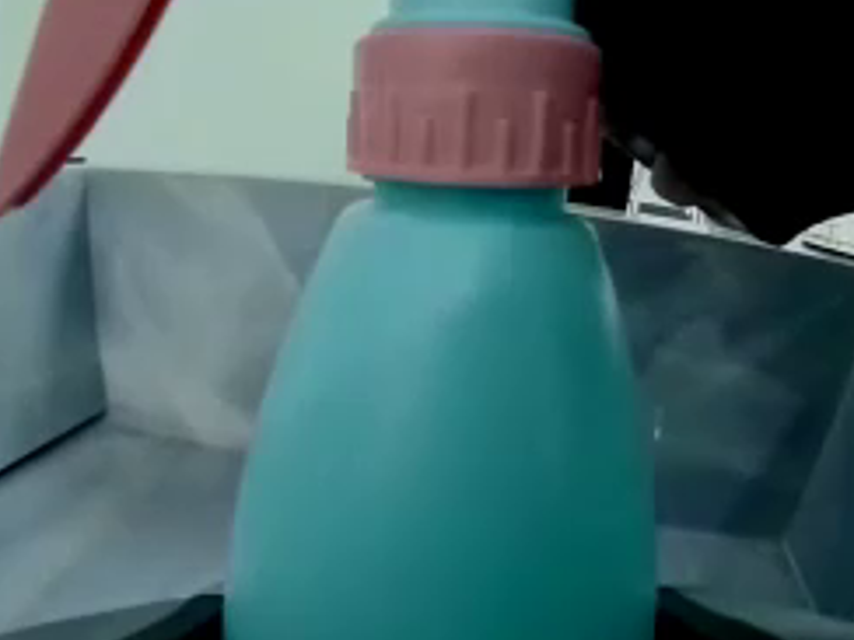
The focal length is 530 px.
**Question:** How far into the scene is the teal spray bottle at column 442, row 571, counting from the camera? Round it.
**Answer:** 6 cm

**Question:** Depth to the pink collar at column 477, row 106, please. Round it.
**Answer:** 6 cm

